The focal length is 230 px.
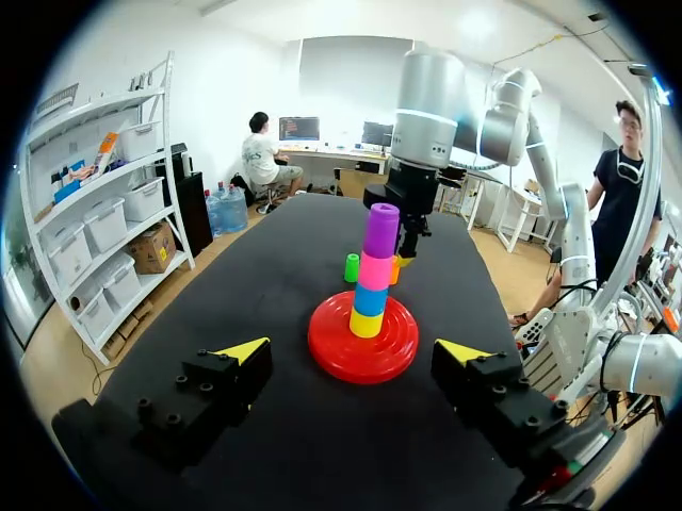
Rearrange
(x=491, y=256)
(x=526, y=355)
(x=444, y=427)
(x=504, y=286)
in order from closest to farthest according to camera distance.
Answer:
1. (x=444, y=427)
2. (x=526, y=355)
3. (x=504, y=286)
4. (x=491, y=256)

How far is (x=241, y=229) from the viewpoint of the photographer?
2.004 meters

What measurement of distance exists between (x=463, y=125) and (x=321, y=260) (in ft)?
1.320

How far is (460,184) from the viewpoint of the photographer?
2236 millimetres

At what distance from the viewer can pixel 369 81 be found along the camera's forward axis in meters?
2.355

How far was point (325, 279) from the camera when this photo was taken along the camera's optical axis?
0.453m

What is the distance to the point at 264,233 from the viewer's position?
59.4 cm

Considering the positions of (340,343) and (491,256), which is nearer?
(340,343)

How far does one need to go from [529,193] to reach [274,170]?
10.420 feet

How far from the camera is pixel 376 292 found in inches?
10.61

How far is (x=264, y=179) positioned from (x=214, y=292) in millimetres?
2074

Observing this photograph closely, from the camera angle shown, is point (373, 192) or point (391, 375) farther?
point (373, 192)

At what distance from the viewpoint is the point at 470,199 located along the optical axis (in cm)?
253.4

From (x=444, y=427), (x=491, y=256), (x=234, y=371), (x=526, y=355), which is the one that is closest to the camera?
(x=234, y=371)

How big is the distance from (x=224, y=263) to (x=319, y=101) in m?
3.137

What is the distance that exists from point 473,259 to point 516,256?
2043 mm

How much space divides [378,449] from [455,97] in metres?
0.472

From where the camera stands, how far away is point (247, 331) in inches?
12.68

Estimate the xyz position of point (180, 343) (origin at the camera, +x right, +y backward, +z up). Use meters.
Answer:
(-0.280, -0.271, -0.136)

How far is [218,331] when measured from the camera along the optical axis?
0.310 m

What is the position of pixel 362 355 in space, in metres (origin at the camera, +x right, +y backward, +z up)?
(0.015, -0.286, -0.129)

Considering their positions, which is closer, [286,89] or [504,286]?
[504,286]

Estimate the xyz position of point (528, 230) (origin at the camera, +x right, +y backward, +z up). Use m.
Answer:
(2.399, -2.342, 0.406)
